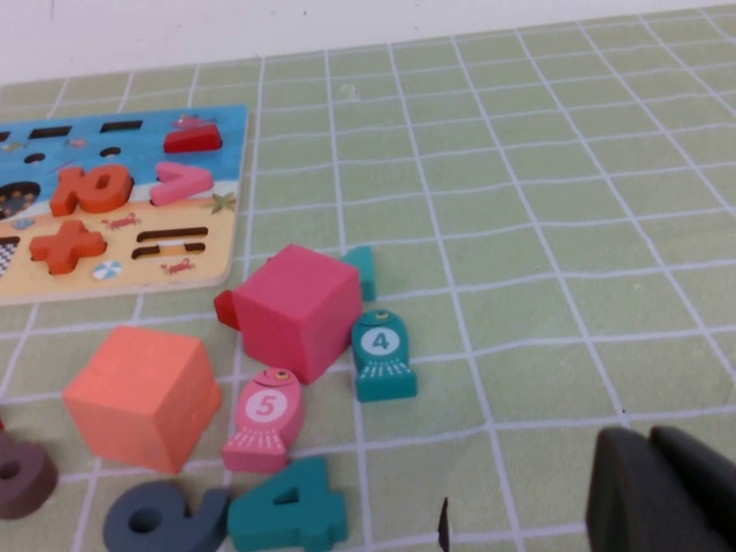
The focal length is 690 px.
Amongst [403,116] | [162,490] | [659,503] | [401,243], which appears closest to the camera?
[659,503]

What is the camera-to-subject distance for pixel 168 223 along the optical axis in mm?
394

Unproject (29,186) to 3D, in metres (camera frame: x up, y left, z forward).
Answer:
(0.059, 0.201, 0.429)

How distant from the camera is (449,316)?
33.5 cm

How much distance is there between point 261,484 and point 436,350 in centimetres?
10.3

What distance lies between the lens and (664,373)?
0.305 metres

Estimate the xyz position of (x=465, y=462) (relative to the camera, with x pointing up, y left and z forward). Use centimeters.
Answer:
(-7.0, -4.2, 27.2)

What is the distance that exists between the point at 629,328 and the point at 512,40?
33.0 cm

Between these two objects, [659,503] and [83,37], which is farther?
[83,37]

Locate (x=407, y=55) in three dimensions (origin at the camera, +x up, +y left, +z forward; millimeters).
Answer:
(183, -39, 558)

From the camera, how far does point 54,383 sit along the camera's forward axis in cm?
31.4

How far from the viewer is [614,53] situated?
1.794 feet

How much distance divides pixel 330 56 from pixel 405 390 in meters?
0.355

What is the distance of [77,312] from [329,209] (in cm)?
14.7

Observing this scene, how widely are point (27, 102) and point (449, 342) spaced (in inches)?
15.25

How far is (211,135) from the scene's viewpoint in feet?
1.490

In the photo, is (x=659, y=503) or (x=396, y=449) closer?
(x=659, y=503)

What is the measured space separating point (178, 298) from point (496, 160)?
21.5 cm

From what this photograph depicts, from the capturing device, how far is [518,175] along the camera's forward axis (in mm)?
426

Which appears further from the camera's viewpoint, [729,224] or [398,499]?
[729,224]

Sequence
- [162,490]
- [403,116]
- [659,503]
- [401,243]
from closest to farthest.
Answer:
[659,503] < [162,490] < [401,243] < [403,116]

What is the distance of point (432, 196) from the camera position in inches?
16.26

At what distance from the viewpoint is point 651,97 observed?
1.623ft
